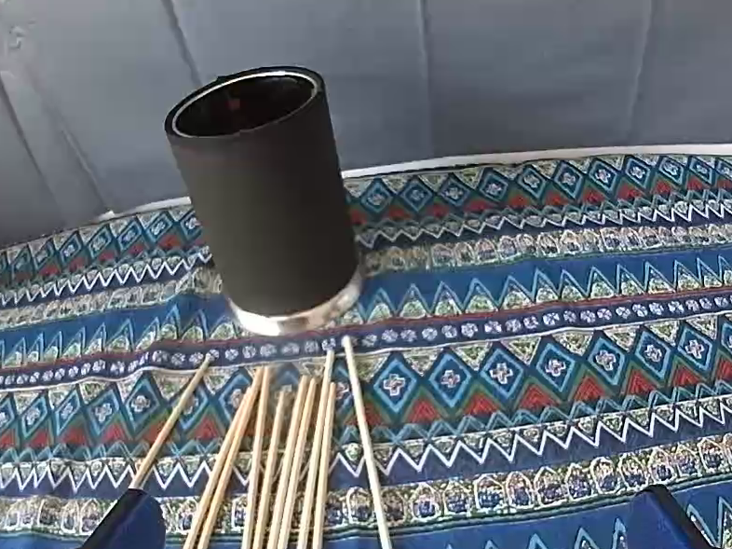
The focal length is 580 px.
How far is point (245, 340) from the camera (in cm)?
42.8
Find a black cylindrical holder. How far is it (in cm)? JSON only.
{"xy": [251, 140], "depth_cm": 31.7}
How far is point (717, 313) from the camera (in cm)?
39.4
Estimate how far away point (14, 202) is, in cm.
53.7
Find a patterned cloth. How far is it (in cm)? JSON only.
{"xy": [573, 333], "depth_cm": 39.6}
